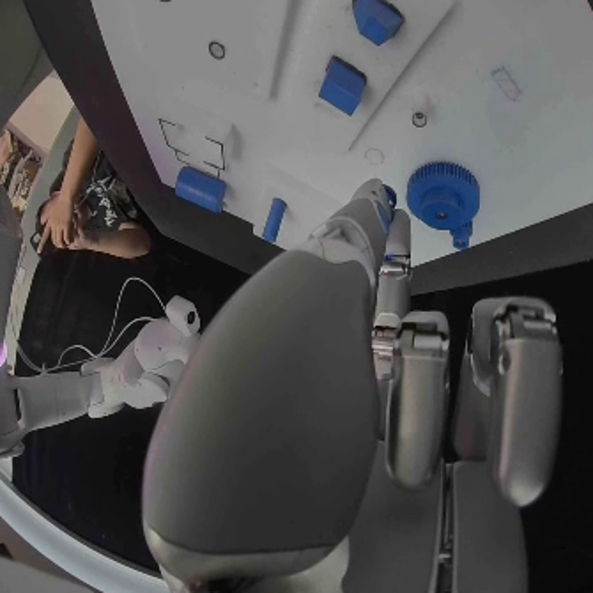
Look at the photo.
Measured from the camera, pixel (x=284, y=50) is 11.7 centimeters away.
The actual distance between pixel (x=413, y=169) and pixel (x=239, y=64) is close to 14.2 centimeters.
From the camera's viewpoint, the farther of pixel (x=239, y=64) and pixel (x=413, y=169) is pixel (x=413, y=169).
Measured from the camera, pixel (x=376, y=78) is 10.9 centimeters away.
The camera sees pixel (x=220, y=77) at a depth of 14.0 centimeters.
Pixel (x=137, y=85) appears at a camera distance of 16.6 centimeters.
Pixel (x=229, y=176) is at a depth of 27.5 centimeters.
